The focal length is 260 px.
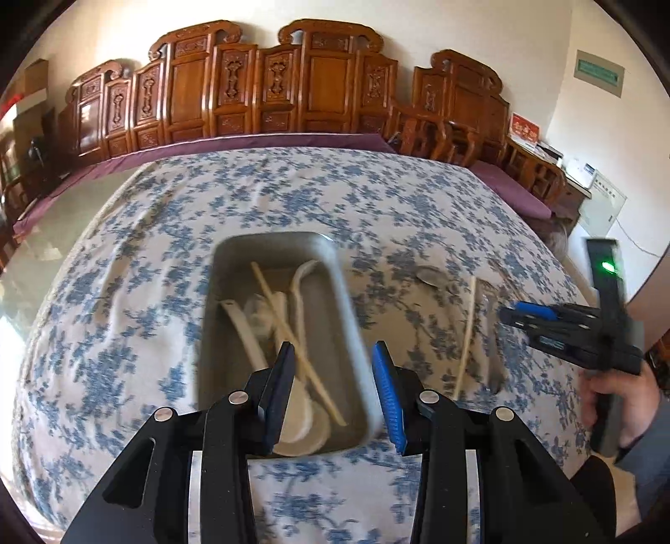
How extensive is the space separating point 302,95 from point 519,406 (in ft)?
4.461

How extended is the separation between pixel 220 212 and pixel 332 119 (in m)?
1.022

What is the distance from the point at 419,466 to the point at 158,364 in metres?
0.254

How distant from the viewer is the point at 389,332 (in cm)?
25.9

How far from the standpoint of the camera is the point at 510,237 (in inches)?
17.35

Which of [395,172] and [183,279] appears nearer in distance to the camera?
[183,279]

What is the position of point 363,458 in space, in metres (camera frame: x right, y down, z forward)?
(0.023, 0.139, 0.172)

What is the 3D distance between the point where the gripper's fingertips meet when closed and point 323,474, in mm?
116

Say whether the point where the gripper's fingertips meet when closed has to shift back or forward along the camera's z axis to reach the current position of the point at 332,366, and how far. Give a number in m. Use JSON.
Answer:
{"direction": "forward", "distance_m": 0.096}

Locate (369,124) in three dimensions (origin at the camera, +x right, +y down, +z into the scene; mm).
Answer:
(179, -819, 1129)

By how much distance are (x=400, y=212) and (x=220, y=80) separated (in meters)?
1.181

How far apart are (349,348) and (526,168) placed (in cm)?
155.3

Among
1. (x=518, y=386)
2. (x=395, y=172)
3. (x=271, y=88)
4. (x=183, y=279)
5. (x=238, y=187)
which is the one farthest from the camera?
(x=271, y=88)

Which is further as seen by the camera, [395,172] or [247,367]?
[395,172]

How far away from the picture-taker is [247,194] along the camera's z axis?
41.4cm

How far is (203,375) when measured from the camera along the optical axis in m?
0.160

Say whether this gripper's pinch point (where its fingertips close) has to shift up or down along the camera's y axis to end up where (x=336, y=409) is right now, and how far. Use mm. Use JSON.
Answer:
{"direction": "down", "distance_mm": 64}

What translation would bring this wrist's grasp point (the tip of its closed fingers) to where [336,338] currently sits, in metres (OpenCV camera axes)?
(0.002, 0.017, 0.116)

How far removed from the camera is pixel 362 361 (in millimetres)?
192

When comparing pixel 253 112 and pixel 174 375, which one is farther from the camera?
pixel 253 112

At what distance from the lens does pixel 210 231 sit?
0.338m

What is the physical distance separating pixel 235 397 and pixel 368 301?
22.3 centimetres

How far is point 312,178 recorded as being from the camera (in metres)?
0.480

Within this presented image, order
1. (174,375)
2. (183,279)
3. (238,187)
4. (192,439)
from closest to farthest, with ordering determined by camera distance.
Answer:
1. (192,439)
2. (174,375)
3. (183,279)
4. (238,187)

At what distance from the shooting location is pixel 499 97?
103.1 centimetres

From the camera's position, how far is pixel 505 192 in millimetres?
886

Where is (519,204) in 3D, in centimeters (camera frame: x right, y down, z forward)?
(81.1, -35.4, 88.0)
